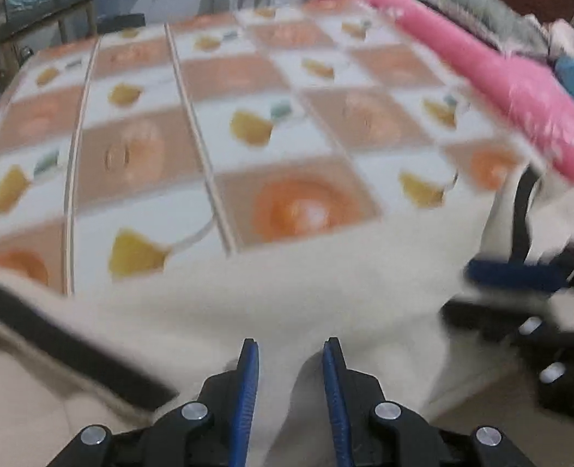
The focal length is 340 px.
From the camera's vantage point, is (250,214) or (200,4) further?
(200,4)

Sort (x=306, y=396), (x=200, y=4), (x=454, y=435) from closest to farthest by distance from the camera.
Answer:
(x=454, y=435), (x=306, y=396), (x=200, y=4)

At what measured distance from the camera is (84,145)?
227mm

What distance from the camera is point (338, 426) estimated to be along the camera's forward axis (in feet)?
0.25

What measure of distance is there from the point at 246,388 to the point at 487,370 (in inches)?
4.72

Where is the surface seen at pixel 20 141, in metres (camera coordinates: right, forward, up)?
(-0.239, 0.224, 0.091)

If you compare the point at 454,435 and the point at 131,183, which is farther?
the point at 131,183

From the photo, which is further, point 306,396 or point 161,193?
point 161,193

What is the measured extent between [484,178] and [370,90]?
0.14 metres

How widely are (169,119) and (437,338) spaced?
24.7 centimetres

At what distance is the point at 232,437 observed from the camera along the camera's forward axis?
0.224 ft

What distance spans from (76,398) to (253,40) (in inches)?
15.91

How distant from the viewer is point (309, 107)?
0.28 metres

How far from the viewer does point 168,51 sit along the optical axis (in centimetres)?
33.7

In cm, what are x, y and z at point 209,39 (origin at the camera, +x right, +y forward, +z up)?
(-9.6, 36.1, 24.4)

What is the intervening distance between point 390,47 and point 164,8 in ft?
5.29

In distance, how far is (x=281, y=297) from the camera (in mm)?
141

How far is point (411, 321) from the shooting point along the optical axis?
143mm

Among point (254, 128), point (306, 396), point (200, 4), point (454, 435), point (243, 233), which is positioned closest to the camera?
point (454, 435)

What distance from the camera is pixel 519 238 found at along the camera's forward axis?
17.0cm

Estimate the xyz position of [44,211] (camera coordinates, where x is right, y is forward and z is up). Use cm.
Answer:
(-16.6, 18.7, 1.9)

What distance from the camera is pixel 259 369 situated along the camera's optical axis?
0.389 ft

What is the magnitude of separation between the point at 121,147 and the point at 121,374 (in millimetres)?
183
